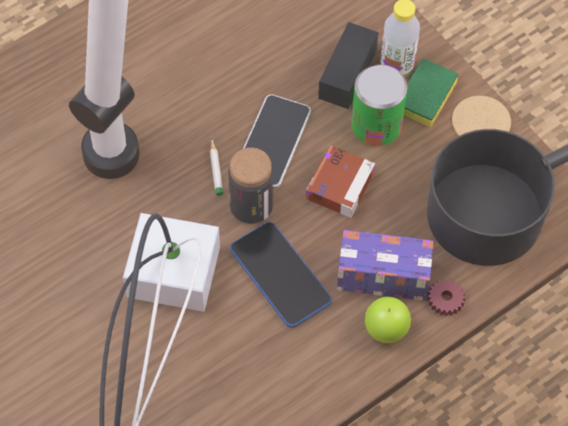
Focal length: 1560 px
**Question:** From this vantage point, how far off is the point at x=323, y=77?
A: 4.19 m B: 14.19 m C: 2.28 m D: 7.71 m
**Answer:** C: 2.28 m

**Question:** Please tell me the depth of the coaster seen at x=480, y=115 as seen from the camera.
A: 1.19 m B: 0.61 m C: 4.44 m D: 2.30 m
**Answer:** D: 2.30 m

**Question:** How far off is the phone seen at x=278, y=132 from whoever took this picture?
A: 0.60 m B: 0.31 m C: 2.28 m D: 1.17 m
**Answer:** C: 2.28 m

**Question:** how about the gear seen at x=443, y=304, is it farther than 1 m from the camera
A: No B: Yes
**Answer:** B: Yes

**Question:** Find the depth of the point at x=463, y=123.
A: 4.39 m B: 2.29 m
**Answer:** B: 2.29 m

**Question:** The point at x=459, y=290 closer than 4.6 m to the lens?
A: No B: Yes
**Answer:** B: Yes

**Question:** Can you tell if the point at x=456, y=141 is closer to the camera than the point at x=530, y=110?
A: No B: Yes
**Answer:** B: Yes

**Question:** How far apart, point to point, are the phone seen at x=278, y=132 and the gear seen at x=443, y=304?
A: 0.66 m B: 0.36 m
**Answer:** B: 0.36 m

